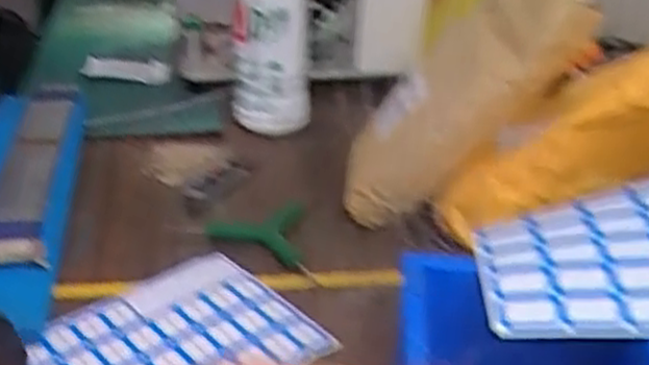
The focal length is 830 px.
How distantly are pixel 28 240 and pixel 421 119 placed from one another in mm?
295

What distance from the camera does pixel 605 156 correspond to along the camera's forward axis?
23.31 inches

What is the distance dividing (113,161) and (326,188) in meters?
0.194

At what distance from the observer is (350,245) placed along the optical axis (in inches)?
24.70

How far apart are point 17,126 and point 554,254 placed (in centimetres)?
46.1

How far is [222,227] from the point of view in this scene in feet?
1.978

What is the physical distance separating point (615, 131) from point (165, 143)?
363mm

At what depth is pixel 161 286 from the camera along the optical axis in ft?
1.764

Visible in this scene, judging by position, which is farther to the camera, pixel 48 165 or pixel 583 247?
pixel 48 165

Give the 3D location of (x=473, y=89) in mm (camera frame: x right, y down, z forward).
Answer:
(103, -65, 587)

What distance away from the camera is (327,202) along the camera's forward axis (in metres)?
0.638

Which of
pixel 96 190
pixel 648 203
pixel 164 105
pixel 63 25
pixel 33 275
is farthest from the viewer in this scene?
pixel 63 25

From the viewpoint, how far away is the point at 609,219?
1.508 feet

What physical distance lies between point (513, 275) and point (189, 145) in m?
0.375

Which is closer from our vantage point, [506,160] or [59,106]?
[506,160]

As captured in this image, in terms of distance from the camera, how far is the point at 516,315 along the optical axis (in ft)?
1.343

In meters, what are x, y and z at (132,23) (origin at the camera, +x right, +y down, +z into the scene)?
(-0.238, -0.198, 1.020)

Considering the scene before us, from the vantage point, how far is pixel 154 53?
0.906 metres

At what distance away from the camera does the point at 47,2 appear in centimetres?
136.7

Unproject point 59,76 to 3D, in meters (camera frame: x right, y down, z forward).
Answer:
(-0.266, -0.106, 0.822)

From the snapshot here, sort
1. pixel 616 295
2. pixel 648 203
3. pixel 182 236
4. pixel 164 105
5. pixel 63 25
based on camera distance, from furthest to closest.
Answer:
pixel 63 25 → pixel 164 105 → pixel 182 236 → pixel 648 203 → pixel 616 295

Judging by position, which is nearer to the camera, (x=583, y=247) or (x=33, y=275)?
(x=583, y=247)

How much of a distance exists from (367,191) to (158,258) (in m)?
0.157
